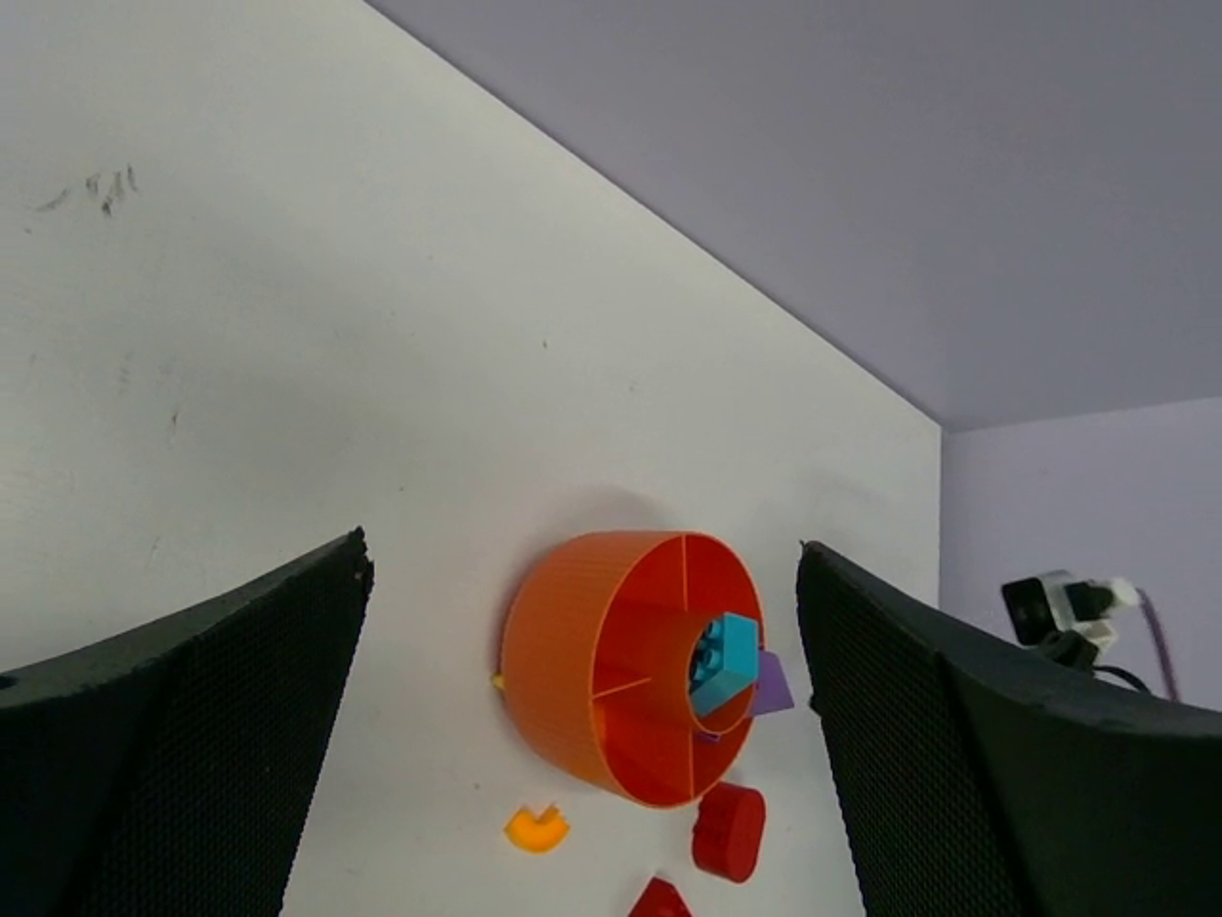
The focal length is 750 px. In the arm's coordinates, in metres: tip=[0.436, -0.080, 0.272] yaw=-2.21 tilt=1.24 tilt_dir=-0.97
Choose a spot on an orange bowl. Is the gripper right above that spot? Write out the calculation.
Orange bowl: at (631, 665)
Where the gripper would land: (198, 592)
Gap right in the image ≈ 0.193 m
Gap up in the image ≈ -0.030 m
Image right, in the arm's axes = (cos(yaw), sin(yaw)) = (cos(-2.21), sin(-2.21)) = (-0.597, -0.803)
Image up, in the arm's axes = (-sin(yaw), cos(yaw)) = (0.803, -0.597)
Move = gap right × image right + gap up × image up = 0.193 × (-0.597, -0.803) + (-0.030) × (0.803, -0.597) = (-0.139, -0.137) m
Target = tip + move = (0.436, -0.080) + (-0.139, -0.137) = (0.297, -0.217) m
Length of the move = √((-0.139)² + (-0.137)²) = 0.195 m
Lined up (within 0.02 m)? 0.195 ≥ 0.02, so no
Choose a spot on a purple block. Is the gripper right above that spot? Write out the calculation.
Purple block: at (772, 682)
Where the gripper would land: (198, 592)
Gap right in the image ≈ 0.283 m
Gap up in the image ≈ -0.040 m
Image right, in the arm's axes = (cos(yaw), sin(yaw)) = (cos(-2.21), sin(-2.21)) = (-0.597, -0.803)
Image up, in the arm's axes = (-sin(yaw), cos(yaw)) = (0.803, -0.597)
Move = gap right × image right + gap up × image up = 0.283 × (-0.597, -0.803) + (-0.040) × (0.803, -0.597) = (-0.201, -0.203) m
Target = tip + move = (0.436, -0.080) + (-0.201, -0.203) = (0.235, -0.283) m
Length of the move = √((-0.201)² + (-0.203)²) = 0.286 m
Lined up (within 0.02 m)? 0.286 ≥ 0.02, so no
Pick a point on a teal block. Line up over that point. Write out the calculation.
Teal block: at (726, 656)
Where the gripper would land: (198, 592)
Gap right in the image ≈ 0.200 m
Gap up in the image ≈ -0.024 m
Image right, in the arm's axes = (cos(yaw), sin(yaw)) = (cos(-2.21), sin(-2.21)) = (-0.597, -0.803)
Image up, in the arm's axes = (-sin(yaw), cos(yaw)) = (0.803, -0.597)
Move = gap right × image right + gap up × image up = 0.200 × (-0.597, -0.803) + (-0.024) × (0.803, -0.597) = (-0.139, -0.146) m
Target = tip + move = (0.436, -0.080) + (-0.139, -0.146) = (0.297, -0.226) m
Length of the move = √((-0.139)² + (-0.146)²) = 0.202 m
Lined up already (within 0.02 m)? 0.202 ≥ 0.02, so no
